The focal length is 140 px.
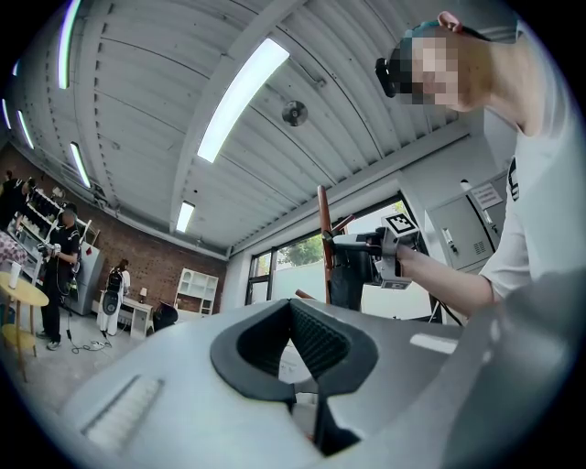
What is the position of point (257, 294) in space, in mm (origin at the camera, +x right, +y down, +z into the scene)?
(-800, 1505, 3114)

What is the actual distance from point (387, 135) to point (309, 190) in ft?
4.298

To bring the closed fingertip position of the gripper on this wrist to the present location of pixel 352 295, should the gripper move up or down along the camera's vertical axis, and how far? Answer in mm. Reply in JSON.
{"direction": "down", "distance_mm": 78}

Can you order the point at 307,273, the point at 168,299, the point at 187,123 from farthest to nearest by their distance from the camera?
the point at 168,299 > the point at 307,273 > the point at 187,123

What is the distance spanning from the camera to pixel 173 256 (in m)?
3.088

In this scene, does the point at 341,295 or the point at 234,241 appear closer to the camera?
the point at 341,295

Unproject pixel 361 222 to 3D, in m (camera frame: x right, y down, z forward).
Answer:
(1.076, -0.154, 1.982)

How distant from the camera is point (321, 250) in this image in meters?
2.294

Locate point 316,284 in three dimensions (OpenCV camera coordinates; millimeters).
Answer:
(400, 828, 2084)

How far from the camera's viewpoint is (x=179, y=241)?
3.150 m

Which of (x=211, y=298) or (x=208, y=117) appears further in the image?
(x=211, y=298)

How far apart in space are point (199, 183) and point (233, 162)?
0.792 m

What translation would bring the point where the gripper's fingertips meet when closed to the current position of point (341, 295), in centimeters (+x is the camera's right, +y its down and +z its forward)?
(9.6, 7.8, 15.3)

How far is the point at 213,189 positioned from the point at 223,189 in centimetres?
18.3

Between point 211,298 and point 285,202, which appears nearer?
point 285,202

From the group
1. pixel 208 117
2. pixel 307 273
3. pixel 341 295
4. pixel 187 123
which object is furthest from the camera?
pixel 307 273

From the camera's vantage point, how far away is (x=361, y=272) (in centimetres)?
29.3

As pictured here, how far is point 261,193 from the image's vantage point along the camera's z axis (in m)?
2.178

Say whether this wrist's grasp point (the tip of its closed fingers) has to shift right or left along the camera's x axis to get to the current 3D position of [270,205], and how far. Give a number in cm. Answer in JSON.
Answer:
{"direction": "left", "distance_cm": 37.5}

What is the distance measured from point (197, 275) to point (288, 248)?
8.892 ft

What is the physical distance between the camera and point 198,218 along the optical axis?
2.786m

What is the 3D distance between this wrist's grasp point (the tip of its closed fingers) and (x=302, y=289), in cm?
232.0

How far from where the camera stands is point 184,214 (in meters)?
2.065

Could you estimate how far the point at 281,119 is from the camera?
3.963 feet

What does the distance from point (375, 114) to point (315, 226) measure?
183.1cm

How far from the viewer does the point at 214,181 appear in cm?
194.0

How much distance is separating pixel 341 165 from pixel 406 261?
1.799 meters
